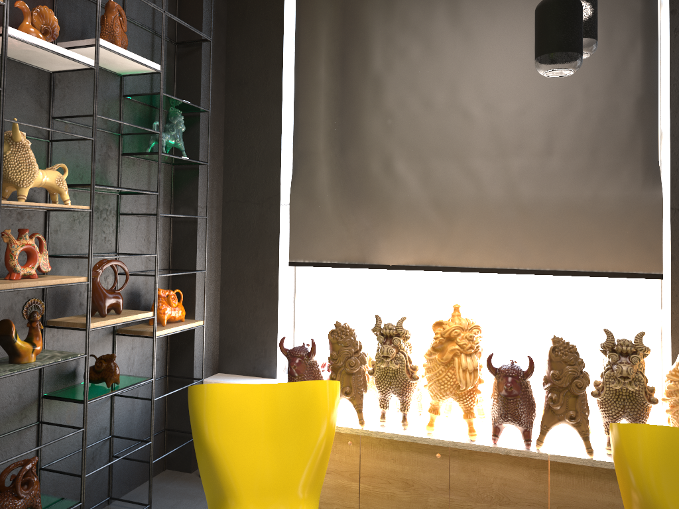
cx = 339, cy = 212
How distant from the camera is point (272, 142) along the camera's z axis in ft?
12.8

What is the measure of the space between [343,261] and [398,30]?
1.49m

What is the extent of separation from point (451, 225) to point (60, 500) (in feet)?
8.04

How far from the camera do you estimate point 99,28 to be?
2.78 m

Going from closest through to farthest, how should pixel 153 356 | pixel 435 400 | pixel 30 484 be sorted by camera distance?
pixel 30 484
pixel 435 400
pixel 153 356

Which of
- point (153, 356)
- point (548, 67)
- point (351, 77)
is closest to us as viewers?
point (153, 356)

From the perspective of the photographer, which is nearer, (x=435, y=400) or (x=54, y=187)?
(x=54, y=187)

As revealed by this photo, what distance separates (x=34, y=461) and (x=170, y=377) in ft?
4.06

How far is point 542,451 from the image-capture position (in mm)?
2701

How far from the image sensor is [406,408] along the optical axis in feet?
9.74

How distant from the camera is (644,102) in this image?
3.19m

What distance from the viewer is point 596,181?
325 centimetres

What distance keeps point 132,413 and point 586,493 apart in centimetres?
245

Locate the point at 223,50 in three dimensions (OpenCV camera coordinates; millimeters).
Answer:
(-796, -1111, 4037)

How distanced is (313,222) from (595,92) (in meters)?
1.83

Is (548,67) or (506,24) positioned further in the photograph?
(548,67)

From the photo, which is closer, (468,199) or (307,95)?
(468,199)

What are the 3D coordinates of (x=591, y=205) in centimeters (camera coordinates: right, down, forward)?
(139, -4, 324)

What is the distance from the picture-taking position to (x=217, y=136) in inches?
156

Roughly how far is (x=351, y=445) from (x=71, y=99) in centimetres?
227

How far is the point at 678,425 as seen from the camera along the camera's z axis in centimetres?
253

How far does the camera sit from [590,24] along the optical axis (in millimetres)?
1875

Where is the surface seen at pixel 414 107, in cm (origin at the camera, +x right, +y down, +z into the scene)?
(46, -64, 360)
